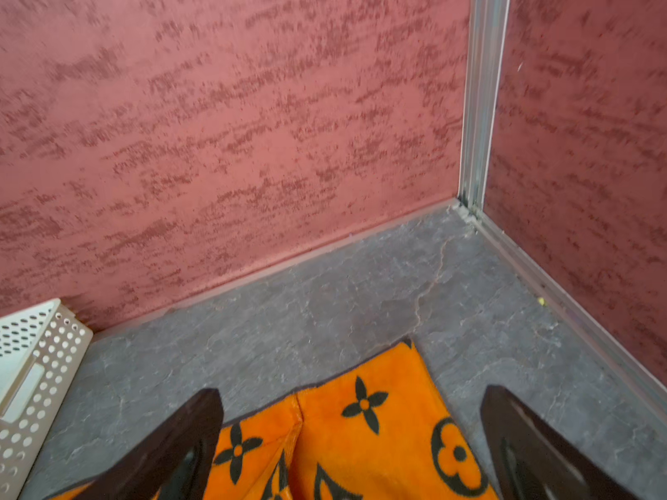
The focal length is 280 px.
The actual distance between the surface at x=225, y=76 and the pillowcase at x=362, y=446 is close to 0.419 meters.
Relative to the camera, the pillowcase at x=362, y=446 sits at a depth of 0.295 meters.
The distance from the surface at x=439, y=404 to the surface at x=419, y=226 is 0.269 meters.
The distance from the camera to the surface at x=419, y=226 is 0.480 meters.
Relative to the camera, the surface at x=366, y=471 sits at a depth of 0.281 meters.
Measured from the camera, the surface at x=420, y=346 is 0.348 meters away.
